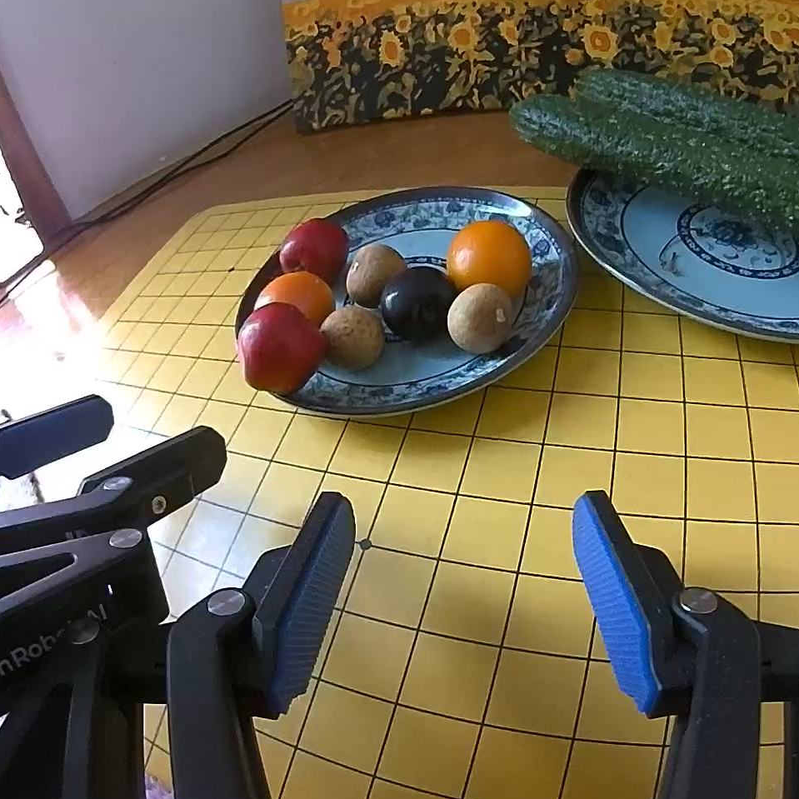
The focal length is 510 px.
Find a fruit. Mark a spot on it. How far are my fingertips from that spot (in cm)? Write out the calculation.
Where the fingertips would meet: at (470, 511), depth ≈ 12.9 cm
Fruit: at (391, 305), depth ≈ 18.8 cm
Ahead = object depth - fingertip depth = 18.8 - 12.9 = 5.9 cm
Right of the fingertips ≈ -2.9 cm
Down from the fingertips ≈ -6.0 cm
Distance = √(ahead² + right² + down²) = √(5.9² + (-2.9)² + (-6.0)²) = 8.9 cm
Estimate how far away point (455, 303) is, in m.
0.180
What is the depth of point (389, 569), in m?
0.143
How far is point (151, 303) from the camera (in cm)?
26.7
